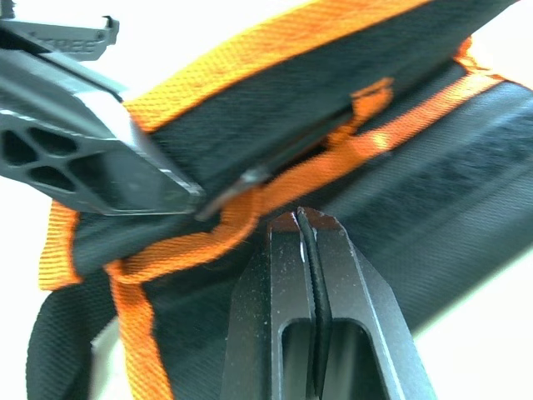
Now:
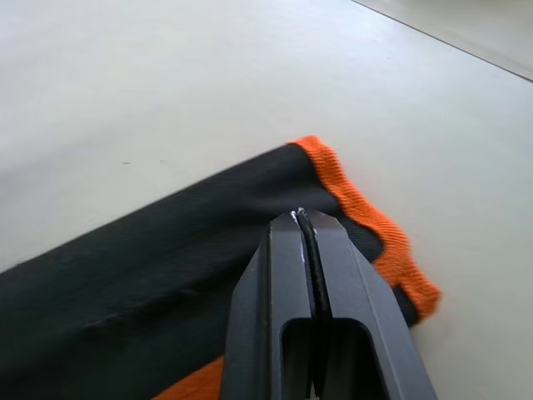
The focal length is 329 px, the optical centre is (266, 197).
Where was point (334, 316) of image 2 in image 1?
on the gripper
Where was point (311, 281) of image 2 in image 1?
on the gripper
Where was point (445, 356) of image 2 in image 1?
out of view
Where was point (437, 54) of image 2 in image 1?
out of view
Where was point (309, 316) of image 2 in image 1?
on the gripper
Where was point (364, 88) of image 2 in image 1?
out of view
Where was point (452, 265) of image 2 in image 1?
out of view
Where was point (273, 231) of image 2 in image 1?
on the gripper
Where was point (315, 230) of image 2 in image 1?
on the gripper
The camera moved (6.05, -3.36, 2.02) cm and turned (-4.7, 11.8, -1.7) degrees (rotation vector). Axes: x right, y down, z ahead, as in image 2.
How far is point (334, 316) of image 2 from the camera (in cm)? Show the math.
Same point in image 1: it moves with the camera, so can't triangulate
Depth by eye ≈ 5.8 cm
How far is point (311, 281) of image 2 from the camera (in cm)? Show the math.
Same point in image 1: it moves with the camera, so can't triangulate
Depth by eye ≈ 6.4 cm
